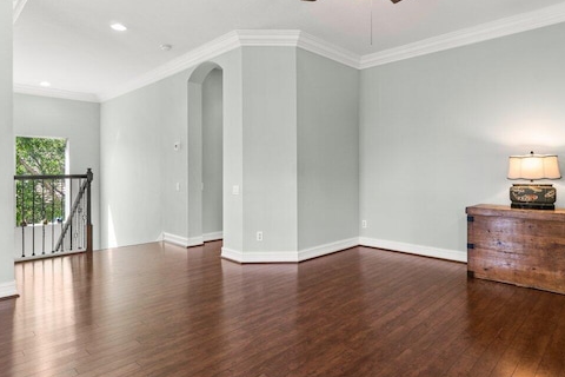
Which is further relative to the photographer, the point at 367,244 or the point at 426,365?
the point at 367,244

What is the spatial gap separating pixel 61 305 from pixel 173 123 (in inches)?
133

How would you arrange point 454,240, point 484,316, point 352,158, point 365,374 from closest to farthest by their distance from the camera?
point 365,374 < point 484,316 < point 454,240 < point 352,158

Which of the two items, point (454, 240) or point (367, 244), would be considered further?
point (367, 244)

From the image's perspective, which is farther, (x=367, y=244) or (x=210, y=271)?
(x=367, y=244)

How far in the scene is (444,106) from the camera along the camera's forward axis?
4550 millimetres

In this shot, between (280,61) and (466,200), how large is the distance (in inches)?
117

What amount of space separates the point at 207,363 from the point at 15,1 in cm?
379

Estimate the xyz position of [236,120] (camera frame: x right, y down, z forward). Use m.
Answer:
(-0.60, -0.89, 4.68)

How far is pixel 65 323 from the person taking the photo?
2.96 metres

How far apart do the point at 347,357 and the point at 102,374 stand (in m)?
1.47

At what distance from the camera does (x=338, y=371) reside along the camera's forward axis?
85.6 inches

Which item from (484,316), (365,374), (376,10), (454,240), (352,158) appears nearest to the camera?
(365,374)

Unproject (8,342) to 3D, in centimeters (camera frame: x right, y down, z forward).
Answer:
(-189, 106, 268)

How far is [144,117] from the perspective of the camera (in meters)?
6.78

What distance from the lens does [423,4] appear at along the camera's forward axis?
3574 millimetres

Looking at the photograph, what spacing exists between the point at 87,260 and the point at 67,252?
586 millimetres

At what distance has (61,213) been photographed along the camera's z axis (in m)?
8.32

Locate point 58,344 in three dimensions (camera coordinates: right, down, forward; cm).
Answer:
(-152, 106, 261)

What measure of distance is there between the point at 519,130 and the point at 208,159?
4.57 meters

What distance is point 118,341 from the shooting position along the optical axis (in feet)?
8.68

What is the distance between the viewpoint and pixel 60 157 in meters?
8.31

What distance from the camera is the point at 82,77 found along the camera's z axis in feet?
22.0
